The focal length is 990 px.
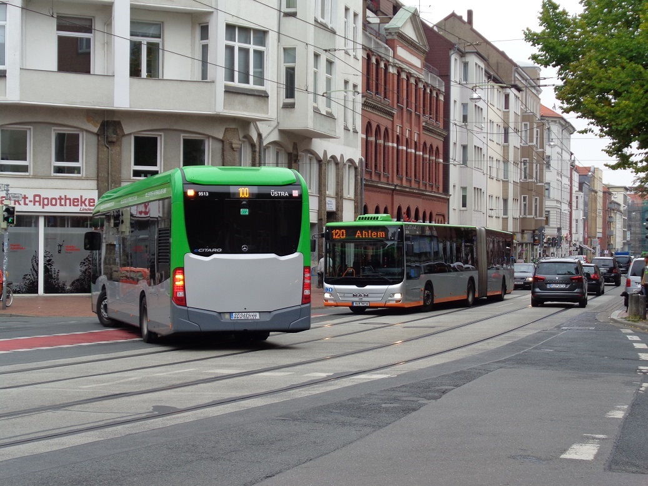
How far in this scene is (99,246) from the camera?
21.8 m

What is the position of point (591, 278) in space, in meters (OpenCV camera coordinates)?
(12.75, 1.71, 47.00)

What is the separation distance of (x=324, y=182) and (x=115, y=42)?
1467cm

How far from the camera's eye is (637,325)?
24016mm

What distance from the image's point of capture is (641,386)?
12000 mm

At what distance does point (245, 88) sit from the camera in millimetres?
34469

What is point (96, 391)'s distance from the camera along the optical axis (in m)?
11.3

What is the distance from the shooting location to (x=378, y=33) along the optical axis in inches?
2196

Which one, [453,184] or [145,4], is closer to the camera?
[145,4]

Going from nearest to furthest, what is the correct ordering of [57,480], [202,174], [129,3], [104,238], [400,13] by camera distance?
1. [57,480]
2. [202,174]
3. [104,238]
4. [129,3]
5. [400,13]

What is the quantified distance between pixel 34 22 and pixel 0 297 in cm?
959

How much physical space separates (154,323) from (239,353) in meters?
1.75

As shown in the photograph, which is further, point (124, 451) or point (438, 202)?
point (438, 202)

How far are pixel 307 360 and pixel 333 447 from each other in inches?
281

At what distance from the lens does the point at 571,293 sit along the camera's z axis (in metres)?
33.9

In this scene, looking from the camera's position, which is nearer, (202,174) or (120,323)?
(202,174)

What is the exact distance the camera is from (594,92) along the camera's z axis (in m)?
25.6

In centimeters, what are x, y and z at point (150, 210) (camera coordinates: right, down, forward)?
(-305, -58, 1739)

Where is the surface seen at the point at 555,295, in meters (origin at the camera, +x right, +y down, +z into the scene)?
(7.94, 1.79, 33.88)

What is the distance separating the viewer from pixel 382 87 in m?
55.1

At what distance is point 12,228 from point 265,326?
19051 millimetres

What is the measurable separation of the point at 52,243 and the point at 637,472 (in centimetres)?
2860

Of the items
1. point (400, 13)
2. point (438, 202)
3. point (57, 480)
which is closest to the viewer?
point (57, 480)
